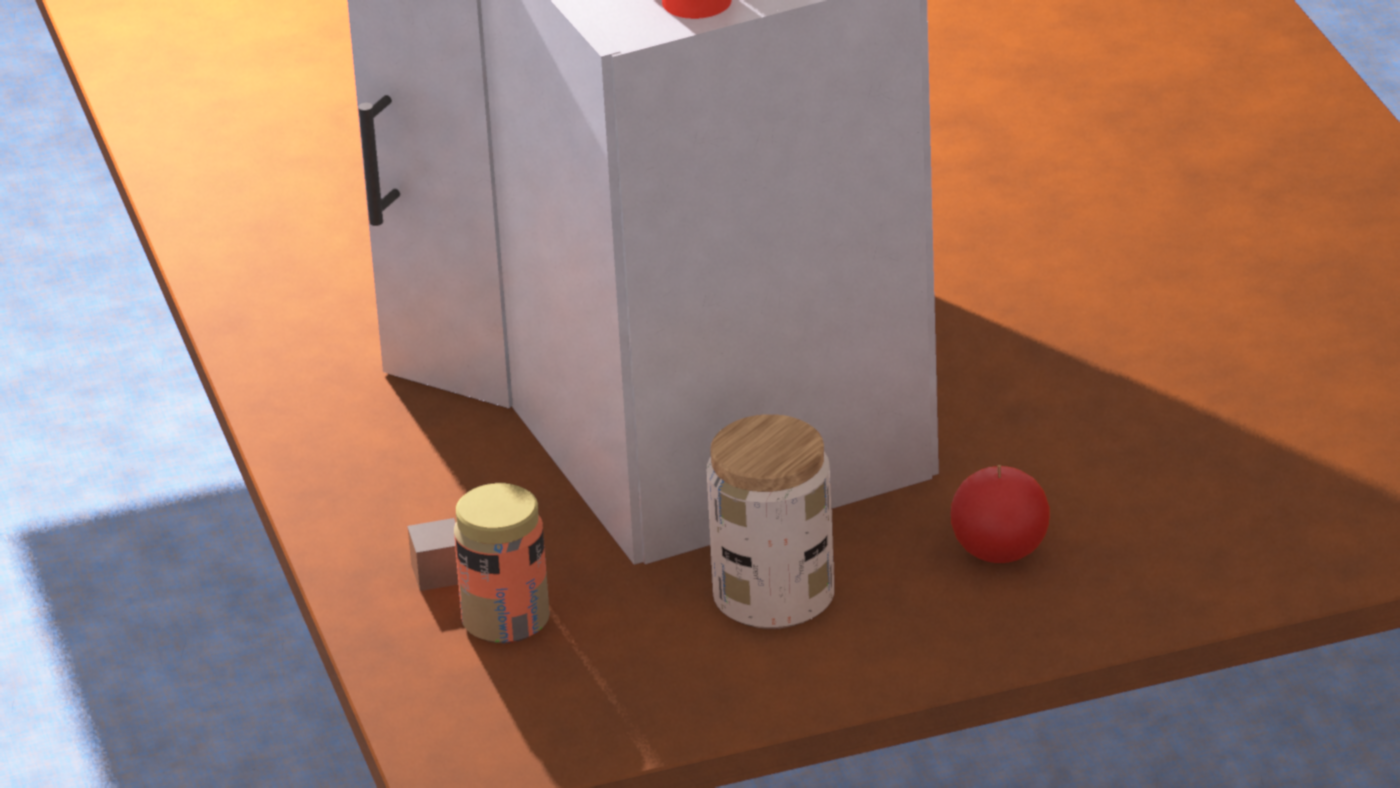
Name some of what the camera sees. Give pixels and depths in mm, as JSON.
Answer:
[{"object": "jar", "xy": [770, 521], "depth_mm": 3713}]

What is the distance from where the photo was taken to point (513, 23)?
3.770m

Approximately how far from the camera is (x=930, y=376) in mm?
3879

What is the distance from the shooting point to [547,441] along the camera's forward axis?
3.972 m

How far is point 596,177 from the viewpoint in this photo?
368.7 centimetres

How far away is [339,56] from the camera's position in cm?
450.9

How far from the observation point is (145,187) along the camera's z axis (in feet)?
14.233

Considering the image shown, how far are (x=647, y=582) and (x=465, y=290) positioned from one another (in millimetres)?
307

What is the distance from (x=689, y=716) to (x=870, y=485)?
0.989 ft

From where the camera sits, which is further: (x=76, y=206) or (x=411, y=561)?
(x=76, y=206)

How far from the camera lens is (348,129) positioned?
440.3 cm

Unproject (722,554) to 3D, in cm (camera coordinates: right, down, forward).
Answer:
(1.6, 11.8, 375.1)

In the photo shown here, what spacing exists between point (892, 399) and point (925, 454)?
6.5cm

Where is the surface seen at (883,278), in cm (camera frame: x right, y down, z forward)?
(13.7, -8.6, 380.7)

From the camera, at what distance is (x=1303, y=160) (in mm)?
4289

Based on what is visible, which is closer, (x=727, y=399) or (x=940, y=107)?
(x=727, y=399)

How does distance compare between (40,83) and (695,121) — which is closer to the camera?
(695,121)

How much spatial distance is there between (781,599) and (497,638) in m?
0.211
